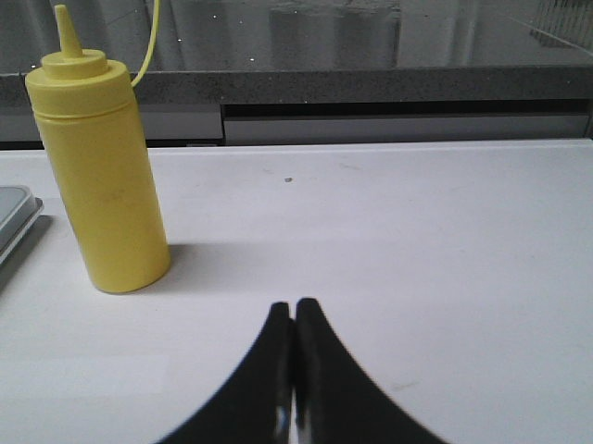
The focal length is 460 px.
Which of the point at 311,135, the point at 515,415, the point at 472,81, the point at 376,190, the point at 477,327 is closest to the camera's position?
the point at 515,415

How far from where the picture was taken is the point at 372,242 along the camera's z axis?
405mm

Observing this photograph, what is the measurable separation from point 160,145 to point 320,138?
0.679 ft

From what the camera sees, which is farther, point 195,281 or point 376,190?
point 376,190

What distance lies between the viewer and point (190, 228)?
1.407 ft

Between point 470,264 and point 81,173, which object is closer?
point 81,173

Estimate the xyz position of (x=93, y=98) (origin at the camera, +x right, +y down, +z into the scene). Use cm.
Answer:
(-12.0, -6.7, 27.4)

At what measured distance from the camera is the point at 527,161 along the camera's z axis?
1.737ft

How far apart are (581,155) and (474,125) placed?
124 millimetres

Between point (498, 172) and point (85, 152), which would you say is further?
point (498, 172)

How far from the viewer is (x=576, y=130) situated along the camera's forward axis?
0.58 meters

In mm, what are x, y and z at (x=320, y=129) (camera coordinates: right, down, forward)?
(34, -105, 584)

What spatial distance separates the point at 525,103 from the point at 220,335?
0.49 meters

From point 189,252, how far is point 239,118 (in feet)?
0.78

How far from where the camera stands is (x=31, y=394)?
0.28 m

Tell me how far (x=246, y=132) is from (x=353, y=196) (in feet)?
0.61

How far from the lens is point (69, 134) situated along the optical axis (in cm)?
27.9

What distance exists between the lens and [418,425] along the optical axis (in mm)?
65

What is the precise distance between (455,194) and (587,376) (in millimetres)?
224

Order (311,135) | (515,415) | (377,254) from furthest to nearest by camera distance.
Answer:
1. (311,135)
2. (377,254)
3. (515,415)

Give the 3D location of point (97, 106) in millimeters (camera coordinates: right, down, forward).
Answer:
(-118, -63, 278)

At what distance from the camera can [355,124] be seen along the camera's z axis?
57.9 cm

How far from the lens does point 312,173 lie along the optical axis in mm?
517
